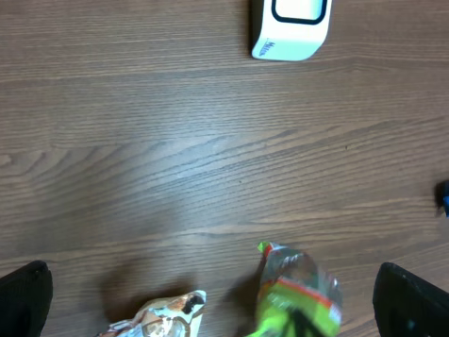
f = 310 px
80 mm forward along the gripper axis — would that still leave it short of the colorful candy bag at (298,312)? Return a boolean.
True
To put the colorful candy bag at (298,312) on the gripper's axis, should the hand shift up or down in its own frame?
Down.
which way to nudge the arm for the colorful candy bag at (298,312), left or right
Right.
